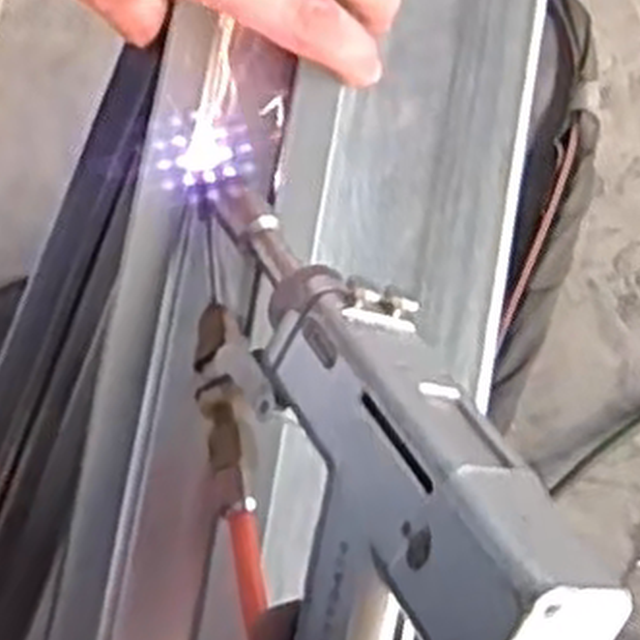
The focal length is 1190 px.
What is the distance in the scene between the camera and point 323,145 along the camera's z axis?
17.95 inches

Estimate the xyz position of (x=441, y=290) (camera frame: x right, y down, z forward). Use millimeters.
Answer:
(53, -13, 514)

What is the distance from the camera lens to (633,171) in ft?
4.371

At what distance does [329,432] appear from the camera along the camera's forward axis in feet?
1.114

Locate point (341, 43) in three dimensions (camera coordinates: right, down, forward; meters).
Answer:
(0.008, -0.100, 0.427)

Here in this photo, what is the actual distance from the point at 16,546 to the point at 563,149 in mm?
878

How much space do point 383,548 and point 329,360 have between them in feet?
0.195

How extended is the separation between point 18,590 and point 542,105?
0.902 meters

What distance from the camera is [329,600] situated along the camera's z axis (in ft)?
1.065

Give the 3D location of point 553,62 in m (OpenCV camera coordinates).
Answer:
(0.264, -0.291, 1.313)

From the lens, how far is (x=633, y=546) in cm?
129.8

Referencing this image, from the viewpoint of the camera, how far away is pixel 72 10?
1457mm

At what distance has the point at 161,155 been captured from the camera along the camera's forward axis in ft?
1.477

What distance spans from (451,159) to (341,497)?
0.230 m

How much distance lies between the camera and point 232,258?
17.87 inches

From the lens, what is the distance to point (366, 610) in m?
0.317
